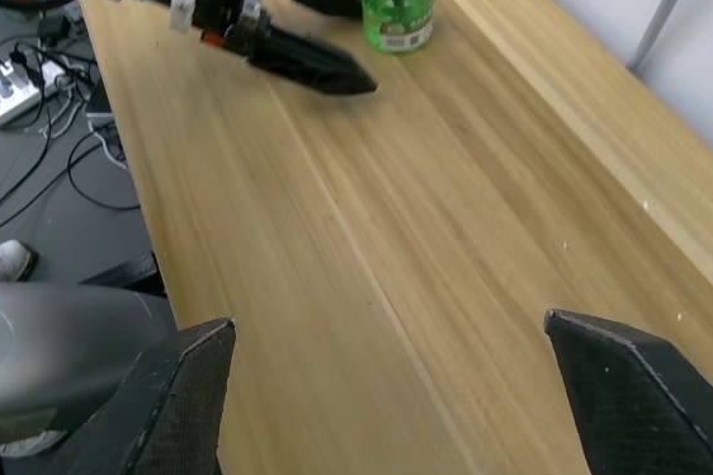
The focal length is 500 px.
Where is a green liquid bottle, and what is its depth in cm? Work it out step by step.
Position in the image: (397, 1)
Endpoints: (363, 14), (431, 14)
Span in the image = 431 - 363 = 68 px
Real span ≈ 4.3 cm
Depth = focal length × real span / span in the image = 500 × 4.3 / 68 = 31.6 cm
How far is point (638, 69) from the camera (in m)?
0.30
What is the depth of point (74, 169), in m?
1.19
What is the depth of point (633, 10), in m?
0.28
